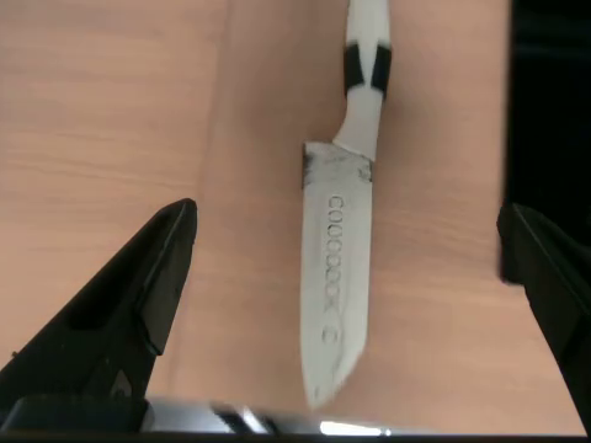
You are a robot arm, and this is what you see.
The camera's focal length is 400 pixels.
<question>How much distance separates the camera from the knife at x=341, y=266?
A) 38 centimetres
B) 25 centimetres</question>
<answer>B</answer>
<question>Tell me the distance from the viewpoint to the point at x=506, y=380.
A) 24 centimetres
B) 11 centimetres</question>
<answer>A</answer>
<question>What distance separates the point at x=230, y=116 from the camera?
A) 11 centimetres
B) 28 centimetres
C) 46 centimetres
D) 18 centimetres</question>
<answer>B</answer>
